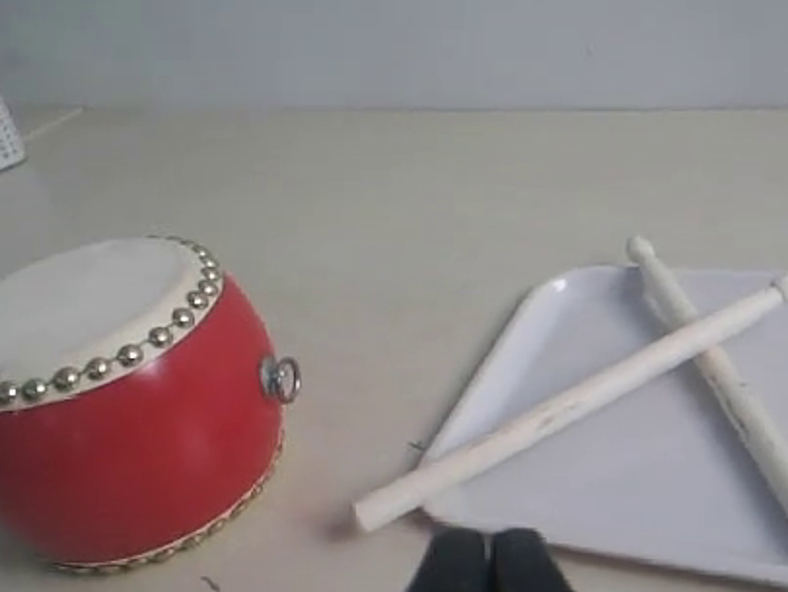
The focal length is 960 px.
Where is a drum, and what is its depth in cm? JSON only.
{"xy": [109, 390], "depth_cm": 36.4}
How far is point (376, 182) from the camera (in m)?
0.711
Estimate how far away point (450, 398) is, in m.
0.471
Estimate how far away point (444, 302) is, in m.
0.547
